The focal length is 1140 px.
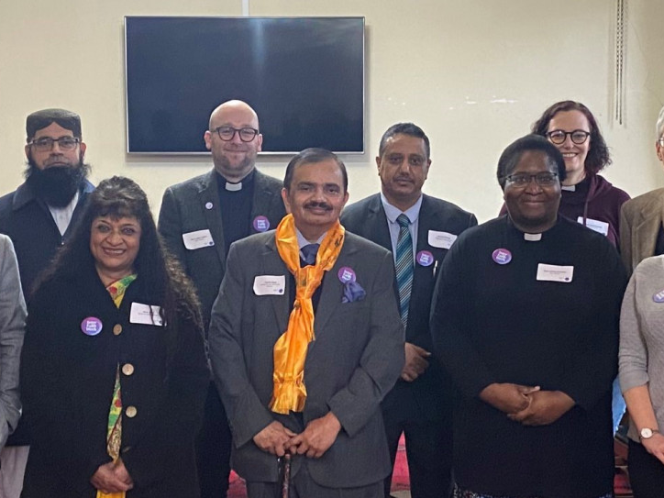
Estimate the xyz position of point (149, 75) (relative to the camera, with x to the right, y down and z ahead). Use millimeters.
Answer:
(-1200, -1137, 7602)

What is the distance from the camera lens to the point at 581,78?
302 inches

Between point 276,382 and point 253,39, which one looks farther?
point 253,39

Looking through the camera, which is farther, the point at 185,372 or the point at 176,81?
the point at 176,81

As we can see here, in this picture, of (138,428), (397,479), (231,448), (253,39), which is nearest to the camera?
(138,428)

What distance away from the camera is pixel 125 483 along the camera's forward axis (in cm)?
293

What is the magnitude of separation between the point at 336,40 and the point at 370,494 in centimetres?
493

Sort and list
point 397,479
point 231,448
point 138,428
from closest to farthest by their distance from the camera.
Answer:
point 138,428, point 231,448, point 397,479

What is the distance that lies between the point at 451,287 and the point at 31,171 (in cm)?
157

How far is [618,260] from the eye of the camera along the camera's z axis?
10.2 feet

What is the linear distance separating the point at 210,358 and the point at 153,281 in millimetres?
343

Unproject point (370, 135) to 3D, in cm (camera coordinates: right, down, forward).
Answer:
(26, -76, 769)

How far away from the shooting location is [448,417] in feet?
11.8

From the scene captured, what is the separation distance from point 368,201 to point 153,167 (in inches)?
166

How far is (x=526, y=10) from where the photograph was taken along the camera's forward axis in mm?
7633

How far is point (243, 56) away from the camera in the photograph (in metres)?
7.58

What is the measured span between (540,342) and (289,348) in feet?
2.22

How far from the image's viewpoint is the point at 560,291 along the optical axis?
9.97 ft

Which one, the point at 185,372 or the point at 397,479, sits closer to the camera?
the point at 185,372

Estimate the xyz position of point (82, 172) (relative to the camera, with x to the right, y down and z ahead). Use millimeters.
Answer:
(-856, -260, 3967)

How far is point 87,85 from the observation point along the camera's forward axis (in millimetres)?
7663

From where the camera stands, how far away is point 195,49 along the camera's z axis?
7574 mm

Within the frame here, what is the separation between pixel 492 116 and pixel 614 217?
4.06m
